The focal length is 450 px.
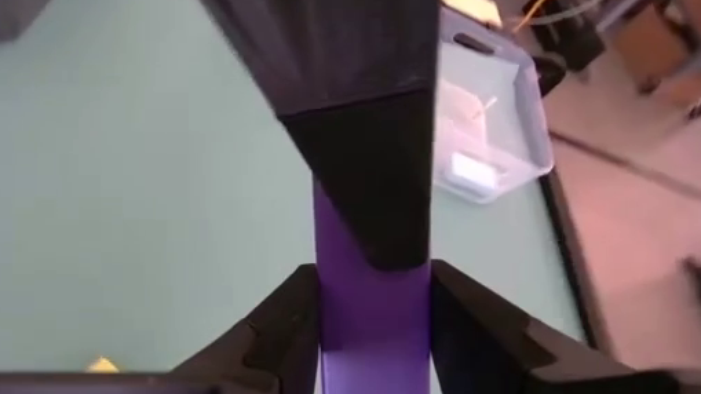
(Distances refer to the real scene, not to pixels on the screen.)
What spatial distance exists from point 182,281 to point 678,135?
3707 mm

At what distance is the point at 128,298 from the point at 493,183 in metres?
0.366

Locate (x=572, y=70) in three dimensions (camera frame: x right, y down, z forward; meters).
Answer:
(1.404, -0.800, 2.929)

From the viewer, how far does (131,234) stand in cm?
30.9

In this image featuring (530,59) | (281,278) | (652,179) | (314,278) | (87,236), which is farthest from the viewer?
(652,179)

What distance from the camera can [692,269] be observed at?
2373 millimetres

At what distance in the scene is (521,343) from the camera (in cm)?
6.7

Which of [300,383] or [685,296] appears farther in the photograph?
[685,296]

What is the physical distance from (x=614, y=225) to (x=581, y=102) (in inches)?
33.97

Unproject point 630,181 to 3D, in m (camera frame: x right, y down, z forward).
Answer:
(1.534, -0.086, 2.543)

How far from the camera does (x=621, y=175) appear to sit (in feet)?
8.301

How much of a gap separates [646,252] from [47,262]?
258.5 cm

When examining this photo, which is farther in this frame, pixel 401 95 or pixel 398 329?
pixel 398 329

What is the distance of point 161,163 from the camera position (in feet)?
1.141

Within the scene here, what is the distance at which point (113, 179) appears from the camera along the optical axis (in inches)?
12.68

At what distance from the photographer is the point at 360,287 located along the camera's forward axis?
3.77 inches

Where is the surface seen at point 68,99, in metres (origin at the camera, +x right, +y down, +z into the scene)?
(-0.223, -0.076, 0.337)

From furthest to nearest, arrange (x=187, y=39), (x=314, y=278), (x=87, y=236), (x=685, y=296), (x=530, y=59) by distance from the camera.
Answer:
(x=685, y=296) > (x=530, y=59) > (x=187, y=39) > (x=87, y=236) > (x=314, y=278)

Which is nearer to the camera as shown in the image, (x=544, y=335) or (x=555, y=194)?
(x=544, y=335)

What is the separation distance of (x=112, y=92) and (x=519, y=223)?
43.5 centimetres

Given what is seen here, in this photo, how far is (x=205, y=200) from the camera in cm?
34.9

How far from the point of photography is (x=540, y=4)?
2.961m

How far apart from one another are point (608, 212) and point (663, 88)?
1556mm
